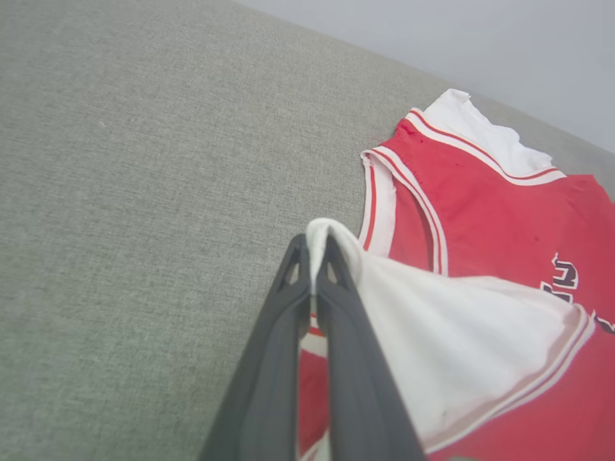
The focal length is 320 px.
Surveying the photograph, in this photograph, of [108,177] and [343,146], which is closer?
[108,177]

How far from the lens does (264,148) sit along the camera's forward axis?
0.748 ft

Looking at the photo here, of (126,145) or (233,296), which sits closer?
(233,296)

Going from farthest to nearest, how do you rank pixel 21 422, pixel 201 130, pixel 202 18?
pixel 202 18
pixel 201 130
pixel 21 422

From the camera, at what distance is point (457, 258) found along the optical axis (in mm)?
218

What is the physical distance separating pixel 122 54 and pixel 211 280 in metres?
0.20

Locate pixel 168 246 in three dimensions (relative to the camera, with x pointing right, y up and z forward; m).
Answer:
(-0.075, -0.008, 0.174)

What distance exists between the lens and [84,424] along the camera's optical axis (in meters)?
0.13

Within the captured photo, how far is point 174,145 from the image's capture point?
209mm

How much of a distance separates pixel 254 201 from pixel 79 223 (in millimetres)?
94

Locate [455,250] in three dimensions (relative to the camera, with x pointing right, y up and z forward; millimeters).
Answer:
(106, -14, 221)

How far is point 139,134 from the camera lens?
0.21m

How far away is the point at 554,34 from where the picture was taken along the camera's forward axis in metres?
0.49

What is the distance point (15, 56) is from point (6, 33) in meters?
0.04

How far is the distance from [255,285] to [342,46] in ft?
1.06

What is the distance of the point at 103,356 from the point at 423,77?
16.43 inches

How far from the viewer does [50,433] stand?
129 millimetres

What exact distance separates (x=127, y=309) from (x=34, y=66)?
19.8 cm

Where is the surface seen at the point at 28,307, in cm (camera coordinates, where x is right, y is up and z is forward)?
(-12.7, -3.5, 14.6)

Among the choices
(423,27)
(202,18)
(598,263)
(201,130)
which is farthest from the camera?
(423,27)

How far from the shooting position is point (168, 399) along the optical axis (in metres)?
0.14

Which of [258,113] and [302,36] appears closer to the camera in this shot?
[258,113]

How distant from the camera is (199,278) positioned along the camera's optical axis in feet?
0.56
